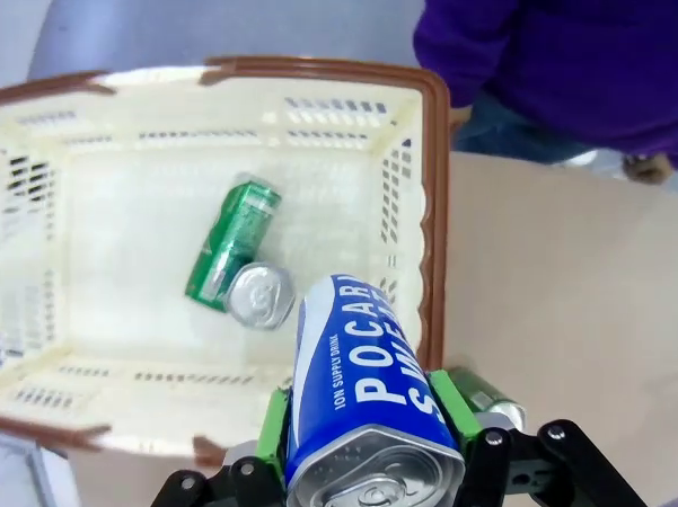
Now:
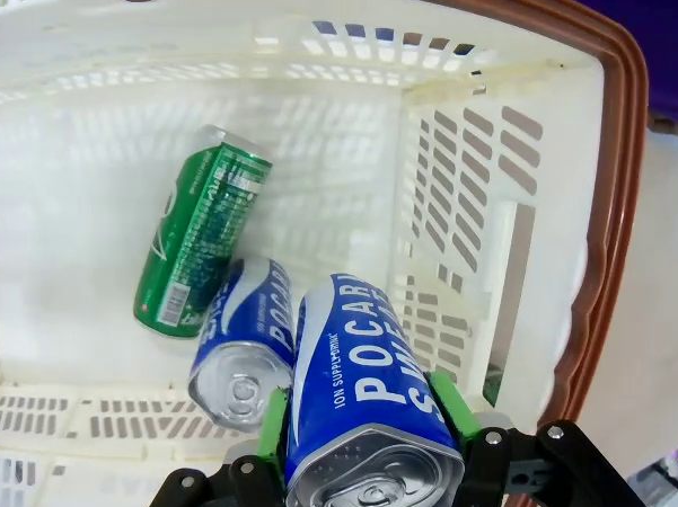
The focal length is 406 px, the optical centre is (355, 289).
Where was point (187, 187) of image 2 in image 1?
[227, 208]
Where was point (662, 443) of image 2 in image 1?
[671, 472]
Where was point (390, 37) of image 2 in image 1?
[328, 106]
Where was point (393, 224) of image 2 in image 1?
[368, 244]
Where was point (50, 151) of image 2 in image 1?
[136, 186]
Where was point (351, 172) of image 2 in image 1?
[336, 208]
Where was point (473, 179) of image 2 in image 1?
[395, 188]
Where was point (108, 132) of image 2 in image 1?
[177, 177]
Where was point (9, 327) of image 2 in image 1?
[85, 309]
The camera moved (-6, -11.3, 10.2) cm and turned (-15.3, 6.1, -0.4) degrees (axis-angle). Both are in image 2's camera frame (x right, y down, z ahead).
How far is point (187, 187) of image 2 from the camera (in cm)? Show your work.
Same point in image 1: (227, 208)
Lens distortion: too large to triangulate
Estimated depth: about 22.8 cm
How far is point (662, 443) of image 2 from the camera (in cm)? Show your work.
Same point in image 1: (671, 472)
Lens distortion: too large to triangulate
Estimated depth: about 61.2 cm
